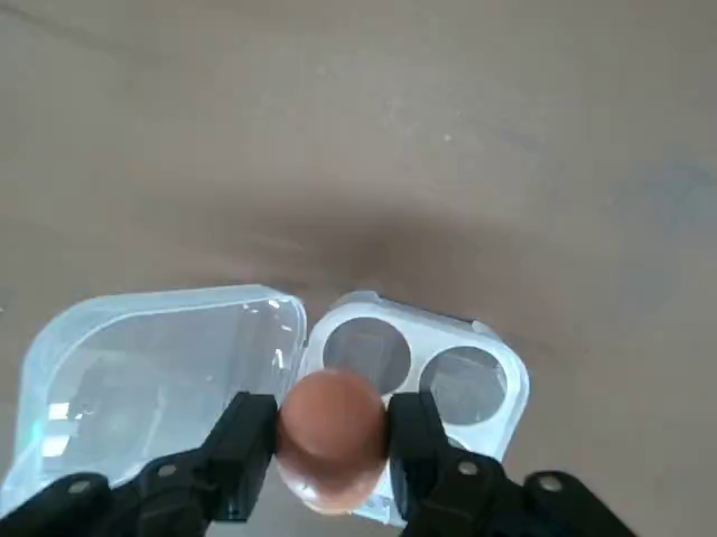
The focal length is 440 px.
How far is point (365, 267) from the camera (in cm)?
22.3
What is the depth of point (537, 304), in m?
0.222
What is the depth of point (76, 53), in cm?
20.8
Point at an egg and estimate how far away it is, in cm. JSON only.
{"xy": [332, 431], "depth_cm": 12.1}
